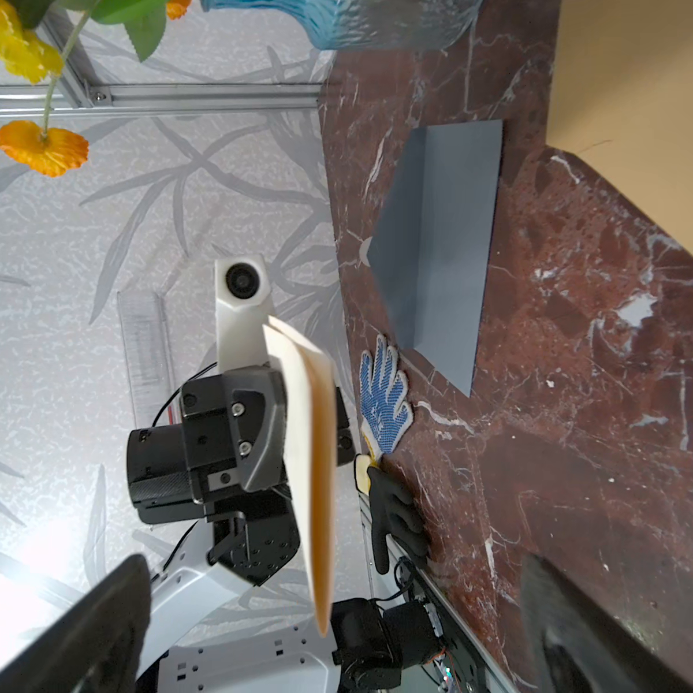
The remaining forward travel before the fingers are even with the grey envelope is 34 centimeters.
Centering the claw on the grey envelope means moving it 10 centimeters right and 0 centimeters up.
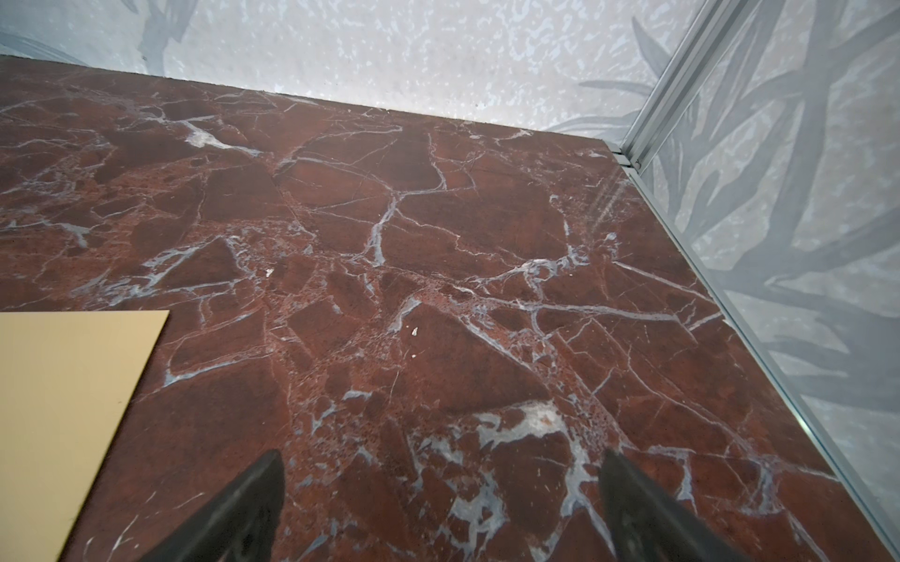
The remaining forward travel before the fingers are even with the paper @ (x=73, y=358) is 6 centimeters.
